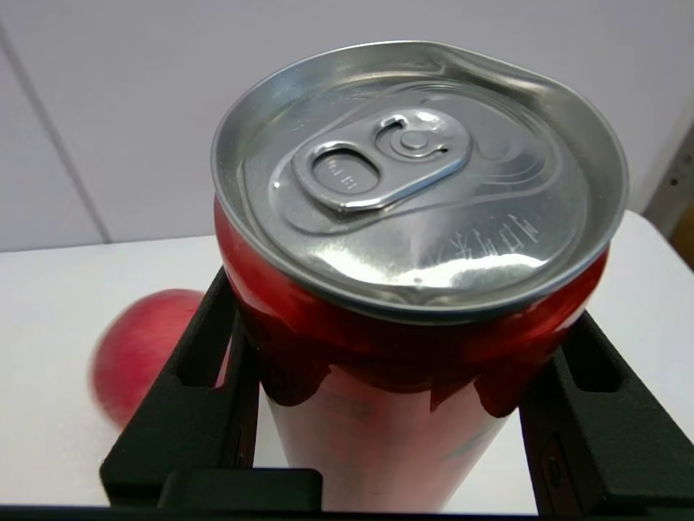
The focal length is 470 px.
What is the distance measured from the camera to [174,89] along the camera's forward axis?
282 millimetres

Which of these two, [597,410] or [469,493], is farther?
[469,493]

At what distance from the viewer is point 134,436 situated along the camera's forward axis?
0.072 meters

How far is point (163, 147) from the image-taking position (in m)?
0.310

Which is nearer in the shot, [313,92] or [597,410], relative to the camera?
[597,410]

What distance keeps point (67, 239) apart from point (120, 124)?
0.120 m

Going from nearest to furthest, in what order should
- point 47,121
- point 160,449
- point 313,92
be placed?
point 160,449
point 313,92
point 47,121

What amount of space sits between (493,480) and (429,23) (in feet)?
0.825

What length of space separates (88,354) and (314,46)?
0.772 feet

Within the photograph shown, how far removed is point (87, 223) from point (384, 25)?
25.6 centimetres

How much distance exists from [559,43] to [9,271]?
415 mm

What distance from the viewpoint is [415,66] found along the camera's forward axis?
0.106 m

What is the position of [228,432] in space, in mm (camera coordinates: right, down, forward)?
(-19, 27, 74)

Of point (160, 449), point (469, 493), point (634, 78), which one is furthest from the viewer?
point (634, 78)

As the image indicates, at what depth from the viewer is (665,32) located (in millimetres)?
292

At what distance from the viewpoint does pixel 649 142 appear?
1.161 ft

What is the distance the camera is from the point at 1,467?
0.790 ft

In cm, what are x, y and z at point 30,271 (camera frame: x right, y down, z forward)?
(-23.9, 0.8, 34.7)

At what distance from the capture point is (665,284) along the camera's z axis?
0.328 metres

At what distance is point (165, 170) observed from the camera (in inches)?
12.74

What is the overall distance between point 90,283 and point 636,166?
0.425 meters

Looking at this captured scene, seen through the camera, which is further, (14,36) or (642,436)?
(14,36)

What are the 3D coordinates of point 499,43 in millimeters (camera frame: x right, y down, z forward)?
(93, -132, 286)
